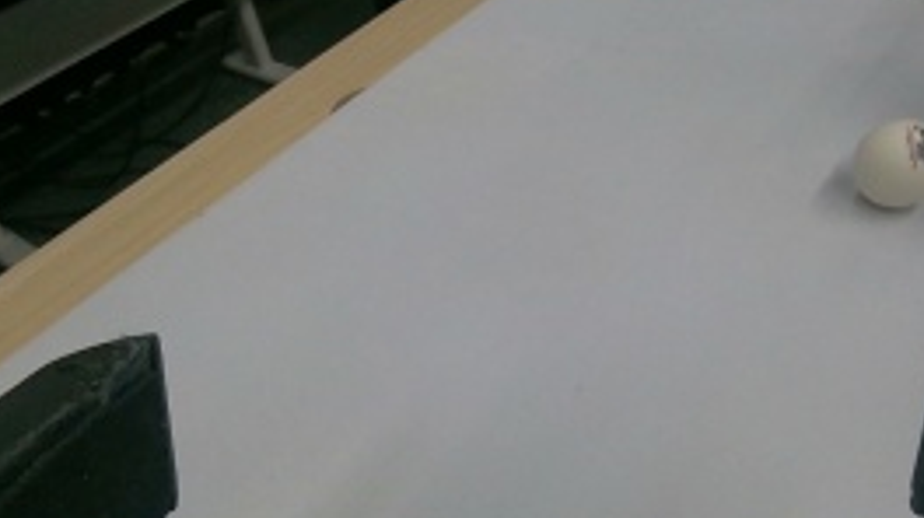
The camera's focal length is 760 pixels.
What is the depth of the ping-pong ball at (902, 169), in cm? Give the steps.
Physical span ≈ 3.7 cm
Opposite edges: (881, 127), (919, 202)
Apparent span = √((919 − 881)² + (202 − 127)²) = 84 px
Distance from the camera = focal length × physical span / apparent span = 760 × 3.7 / 84 = 33.5 cm
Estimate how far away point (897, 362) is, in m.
0.299
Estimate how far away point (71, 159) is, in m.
1.780
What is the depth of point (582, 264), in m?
0.359
